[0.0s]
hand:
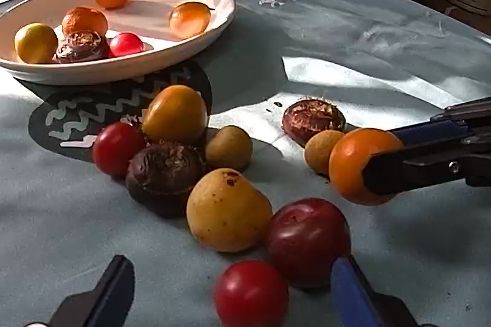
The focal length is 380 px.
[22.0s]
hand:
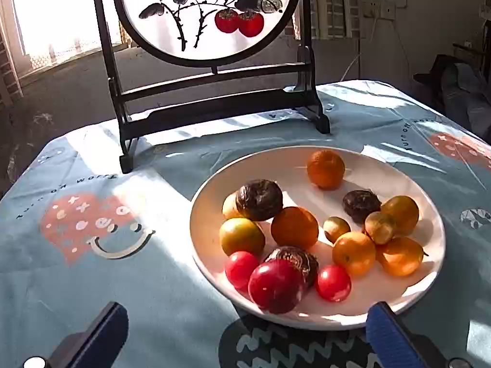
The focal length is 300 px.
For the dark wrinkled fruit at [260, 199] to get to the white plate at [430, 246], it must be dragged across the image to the right.
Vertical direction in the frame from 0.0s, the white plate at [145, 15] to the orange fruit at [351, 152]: down.
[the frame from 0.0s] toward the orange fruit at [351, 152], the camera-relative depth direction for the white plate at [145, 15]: closer
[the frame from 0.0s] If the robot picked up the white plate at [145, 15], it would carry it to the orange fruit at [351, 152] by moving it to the right in the frame.
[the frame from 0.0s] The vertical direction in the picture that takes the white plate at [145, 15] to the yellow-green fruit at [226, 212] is down.
